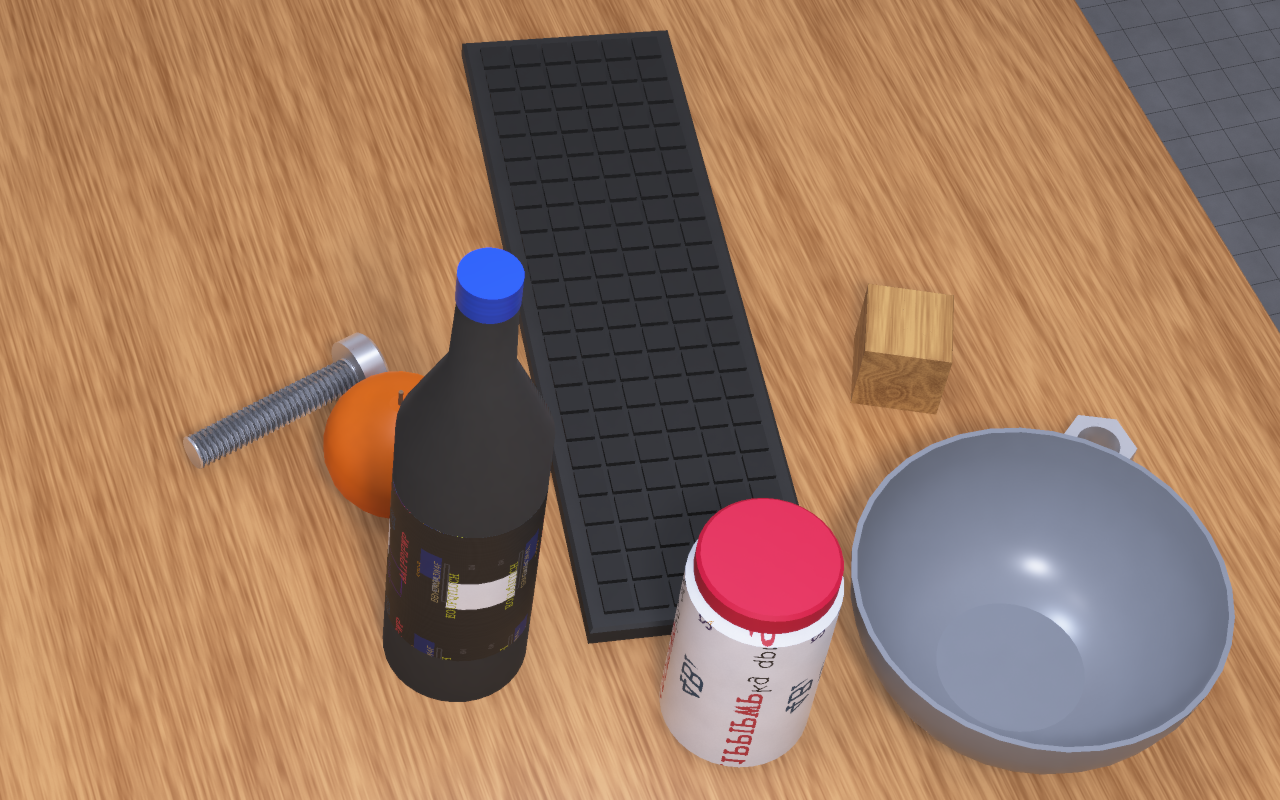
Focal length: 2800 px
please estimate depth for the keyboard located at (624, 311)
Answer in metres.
1.60
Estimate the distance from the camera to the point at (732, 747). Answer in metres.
1.42
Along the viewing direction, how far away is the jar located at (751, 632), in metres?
1.35
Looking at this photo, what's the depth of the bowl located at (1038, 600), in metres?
1.52
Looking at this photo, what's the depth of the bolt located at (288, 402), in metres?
1.53
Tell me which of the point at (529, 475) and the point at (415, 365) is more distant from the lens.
point at (415, 365)
